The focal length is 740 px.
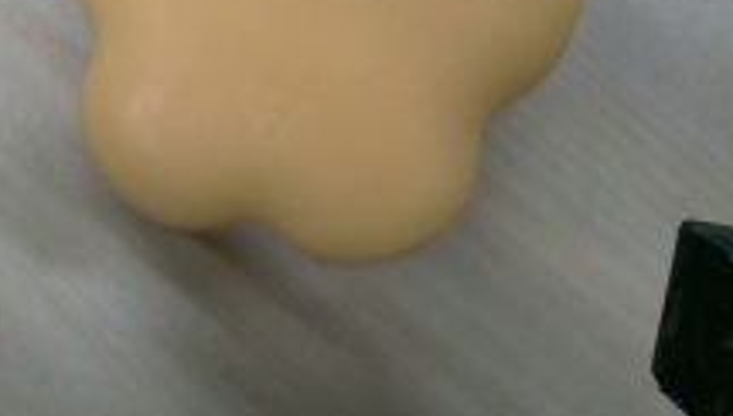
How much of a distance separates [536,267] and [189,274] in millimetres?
59

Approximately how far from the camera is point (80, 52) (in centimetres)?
11.7

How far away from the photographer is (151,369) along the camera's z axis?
128 mm

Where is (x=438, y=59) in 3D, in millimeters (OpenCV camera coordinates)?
(8, -18, 94)

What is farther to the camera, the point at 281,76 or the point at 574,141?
the point at 574,141

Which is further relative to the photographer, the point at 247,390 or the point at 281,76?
the point at 247,390

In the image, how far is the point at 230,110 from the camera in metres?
0.09

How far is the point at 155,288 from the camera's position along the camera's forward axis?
0.413 feet

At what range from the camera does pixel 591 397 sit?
5.40 inches

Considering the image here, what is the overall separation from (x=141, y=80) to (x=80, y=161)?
3.8 centimetres

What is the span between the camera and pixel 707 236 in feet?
0.29

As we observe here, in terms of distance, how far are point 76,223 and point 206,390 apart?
3.8cm

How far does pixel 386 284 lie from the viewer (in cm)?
13.0

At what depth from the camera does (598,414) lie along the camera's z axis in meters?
0.14

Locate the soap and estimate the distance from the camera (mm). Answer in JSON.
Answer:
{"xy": [325, 18], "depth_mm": 91}

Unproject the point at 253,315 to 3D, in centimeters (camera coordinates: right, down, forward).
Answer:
(-2.0, 1.9, 12.8)

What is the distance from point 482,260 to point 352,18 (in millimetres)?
55
